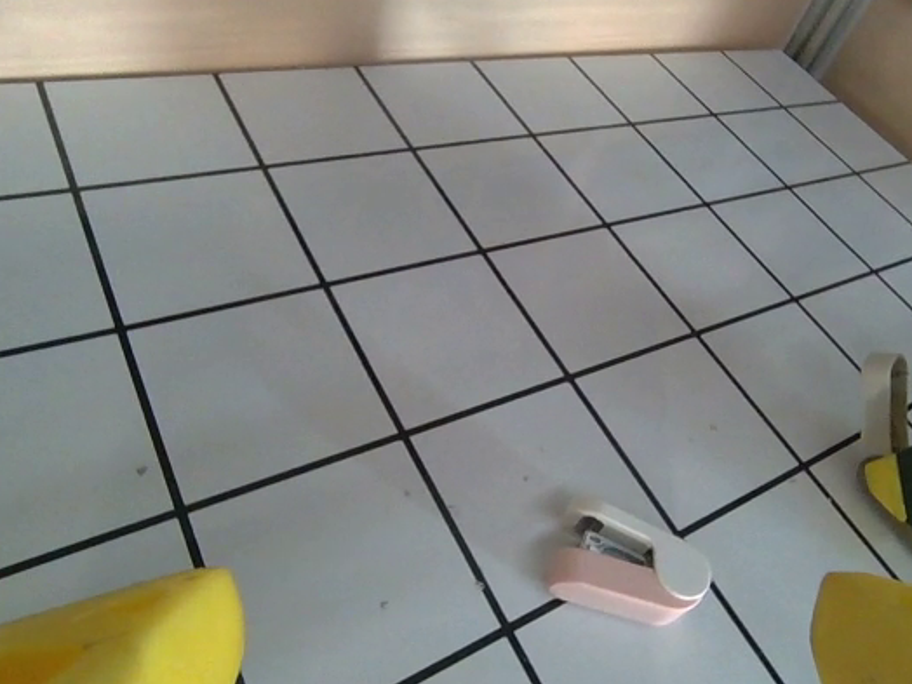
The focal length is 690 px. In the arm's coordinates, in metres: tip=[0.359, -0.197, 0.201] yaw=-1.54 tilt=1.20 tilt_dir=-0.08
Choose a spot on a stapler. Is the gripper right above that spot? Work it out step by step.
Stapler: pixel (630, 571)
Spot straight below the gripper: below the picture
Gap right in the picture ≈ 0.095 m
Gap up in the picture ≈ 0.086 m
Picture right, in the arm's axes = (cos(yaw), sin(yaw)) = (cos(-1.54), sin(-1.54)) = (0.031, -1.000)
Picture up, in the arm's axes = (-sin(yaw), cos(yaw)) = (1.000, 0.031)
Move = gap right × picture right + gap up × picture up = 0.095 × (0.031, -1.000) + 0.086 × (1.000, 0.031) = (0.089, -0.092) m
New position = tip + move = (0.359, -0.197) + (0.089, -0.092) = (0.448, -0.289) m
Length of the move = √(0.089² + (-0.092)²) = 0.128 m
Lined up (within 0.02 m)? 0.128 ≥ 0.02, so no
